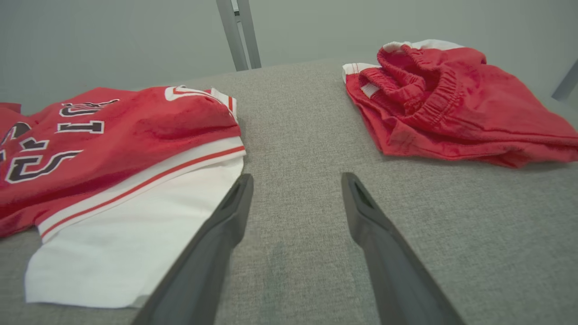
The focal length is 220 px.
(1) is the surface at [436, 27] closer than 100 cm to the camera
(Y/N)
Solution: Y
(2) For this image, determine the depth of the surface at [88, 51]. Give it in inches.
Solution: Roughly 23.1 in from the viewpoint.
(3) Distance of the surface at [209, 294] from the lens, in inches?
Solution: Looks like 2.5 in.
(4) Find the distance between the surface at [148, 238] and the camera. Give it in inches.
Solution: Close to 5.8 in.
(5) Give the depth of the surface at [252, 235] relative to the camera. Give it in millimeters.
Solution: I'd say 149 mm.
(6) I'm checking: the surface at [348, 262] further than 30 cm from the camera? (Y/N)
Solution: N
